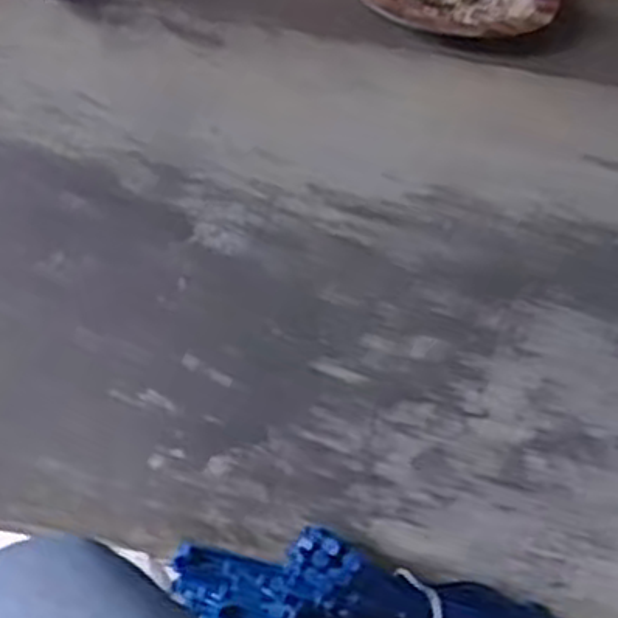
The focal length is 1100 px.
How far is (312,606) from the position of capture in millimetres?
805

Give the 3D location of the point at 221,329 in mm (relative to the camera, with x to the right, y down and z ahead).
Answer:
(-60, 14, 751)

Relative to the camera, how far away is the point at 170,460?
84.6cm

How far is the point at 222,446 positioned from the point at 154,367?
3.43 inches

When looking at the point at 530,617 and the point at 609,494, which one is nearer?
the point at 609,494

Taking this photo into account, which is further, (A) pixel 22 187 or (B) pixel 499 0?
(A) pixel 22 187

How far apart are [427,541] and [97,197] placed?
1.233ft

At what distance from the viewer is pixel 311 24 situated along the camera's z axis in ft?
1.94

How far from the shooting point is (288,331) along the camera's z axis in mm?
739

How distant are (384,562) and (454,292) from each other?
0.28 metres

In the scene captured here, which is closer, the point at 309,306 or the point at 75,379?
the point at 309,306

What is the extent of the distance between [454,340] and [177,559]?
31.6cm

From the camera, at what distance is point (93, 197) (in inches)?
27.12

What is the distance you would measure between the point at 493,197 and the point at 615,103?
91mm

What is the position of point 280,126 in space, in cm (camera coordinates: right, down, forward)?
(-1.7, -10.6, 63.0)

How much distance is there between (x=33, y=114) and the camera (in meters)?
0.65

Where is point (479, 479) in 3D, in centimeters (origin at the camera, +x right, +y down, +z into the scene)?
(12.1, 12.1, 80.3)

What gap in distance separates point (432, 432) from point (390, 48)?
303 millimetres

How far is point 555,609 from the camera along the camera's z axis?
34.67 inches

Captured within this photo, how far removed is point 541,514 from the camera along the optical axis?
2.681 ft

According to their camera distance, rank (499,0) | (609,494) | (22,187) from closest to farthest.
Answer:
(499,0), (22,187), (609,494)

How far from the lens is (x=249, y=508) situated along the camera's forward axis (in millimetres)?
869

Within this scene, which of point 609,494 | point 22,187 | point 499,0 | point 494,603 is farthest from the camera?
point 494,603
